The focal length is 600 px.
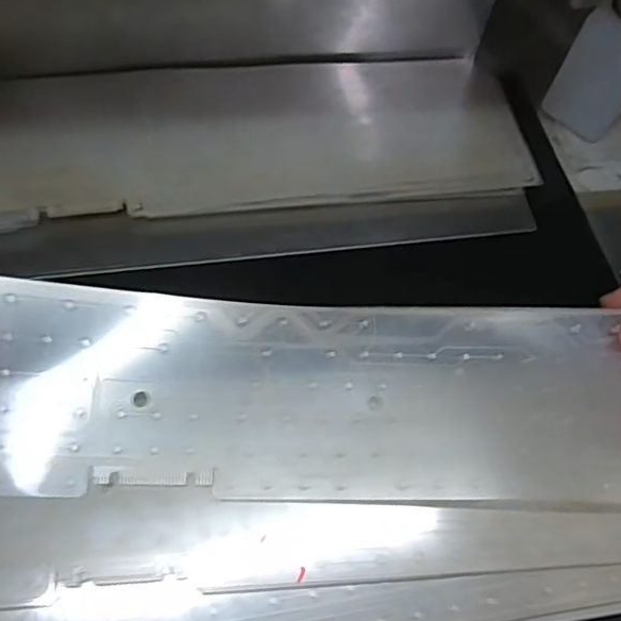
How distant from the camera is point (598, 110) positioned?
478mm

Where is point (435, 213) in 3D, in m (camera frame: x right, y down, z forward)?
(0.089, -0.064, 0.441)

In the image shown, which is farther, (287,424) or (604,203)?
(604,203)

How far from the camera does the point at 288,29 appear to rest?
1.503ft

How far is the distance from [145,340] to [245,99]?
0.693 ft

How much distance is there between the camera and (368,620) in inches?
10.39

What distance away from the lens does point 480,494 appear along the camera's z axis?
288 mm

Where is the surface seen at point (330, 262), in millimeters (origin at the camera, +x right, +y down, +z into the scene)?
(14, -28, 422)

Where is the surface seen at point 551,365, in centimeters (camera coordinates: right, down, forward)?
(13.5, 3.4, 33.3)

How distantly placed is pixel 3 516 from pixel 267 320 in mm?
167

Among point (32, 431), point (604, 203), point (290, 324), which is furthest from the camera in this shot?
point (604, 203)

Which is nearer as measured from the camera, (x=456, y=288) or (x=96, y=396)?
(x=96, y=396)

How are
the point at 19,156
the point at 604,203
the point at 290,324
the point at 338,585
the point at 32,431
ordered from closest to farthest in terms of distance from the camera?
the point at 338,585, the point at 32,431, the point at 290,324, the point at 19,156, the point at 604,203

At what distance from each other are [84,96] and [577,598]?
1.460ft

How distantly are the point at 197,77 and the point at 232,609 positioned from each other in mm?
365

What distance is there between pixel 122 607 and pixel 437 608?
15.0 centimetres

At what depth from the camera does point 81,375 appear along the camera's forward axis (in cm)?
31.7

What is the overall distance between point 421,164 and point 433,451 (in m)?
0.228

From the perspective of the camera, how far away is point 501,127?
482mm

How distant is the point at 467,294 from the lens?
1.399 feet

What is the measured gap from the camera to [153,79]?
1.497ft

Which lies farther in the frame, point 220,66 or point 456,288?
point 220,66

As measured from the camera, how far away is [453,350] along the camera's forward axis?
0.336 metres
